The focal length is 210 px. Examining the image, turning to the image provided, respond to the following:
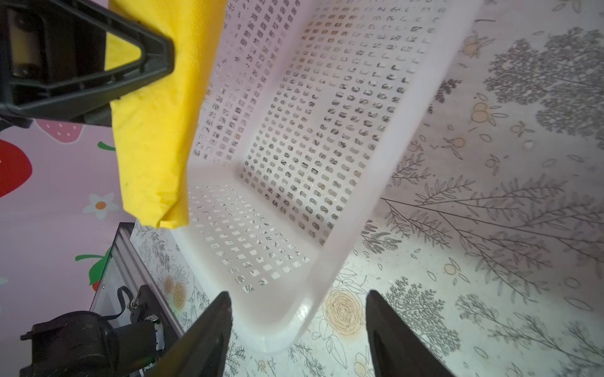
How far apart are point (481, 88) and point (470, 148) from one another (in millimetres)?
48

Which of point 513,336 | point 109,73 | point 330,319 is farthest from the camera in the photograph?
point 330,319

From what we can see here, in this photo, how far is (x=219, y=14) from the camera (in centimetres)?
11.4

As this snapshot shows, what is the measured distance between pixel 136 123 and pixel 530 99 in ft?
0.88

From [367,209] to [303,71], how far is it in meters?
0.23

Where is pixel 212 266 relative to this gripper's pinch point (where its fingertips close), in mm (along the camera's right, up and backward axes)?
(-65, -9, -69)

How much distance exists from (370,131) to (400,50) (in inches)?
3.32

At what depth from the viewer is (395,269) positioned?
0.613 feet

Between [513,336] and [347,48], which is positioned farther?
[347,48]

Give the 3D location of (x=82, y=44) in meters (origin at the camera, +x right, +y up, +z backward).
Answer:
(-0.127, 0.077, -0.125)

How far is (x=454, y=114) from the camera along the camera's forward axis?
18.3 cm

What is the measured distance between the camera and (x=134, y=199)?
5.00 inches

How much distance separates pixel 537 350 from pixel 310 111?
0.879 feet

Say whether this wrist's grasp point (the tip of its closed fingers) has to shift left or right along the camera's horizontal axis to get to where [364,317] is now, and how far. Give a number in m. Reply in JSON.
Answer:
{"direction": "right", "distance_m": 0.061}

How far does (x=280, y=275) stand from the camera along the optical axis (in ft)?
0.60

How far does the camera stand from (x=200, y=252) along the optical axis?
0.567 feet

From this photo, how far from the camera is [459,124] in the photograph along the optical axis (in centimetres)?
17.9

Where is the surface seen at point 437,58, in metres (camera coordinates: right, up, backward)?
(0.066, 0.056, -0.101)

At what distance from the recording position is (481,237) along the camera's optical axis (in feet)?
0.52

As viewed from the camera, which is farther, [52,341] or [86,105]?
[52,341]

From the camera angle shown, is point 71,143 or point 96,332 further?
point 71,143

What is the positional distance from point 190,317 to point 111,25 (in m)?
0.36

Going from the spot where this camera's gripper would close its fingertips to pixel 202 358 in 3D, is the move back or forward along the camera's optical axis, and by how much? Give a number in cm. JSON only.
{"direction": "back", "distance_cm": 2.7}

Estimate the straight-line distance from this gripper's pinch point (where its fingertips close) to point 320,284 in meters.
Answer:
0.02

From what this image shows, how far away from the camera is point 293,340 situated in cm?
11.7

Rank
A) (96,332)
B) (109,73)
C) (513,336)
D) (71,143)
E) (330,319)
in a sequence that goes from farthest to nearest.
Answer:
(71,143) > (96,332) > (330,319) > (513,336) > (109,73)

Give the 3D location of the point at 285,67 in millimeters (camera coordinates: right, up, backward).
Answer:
(-19, 157, -303)
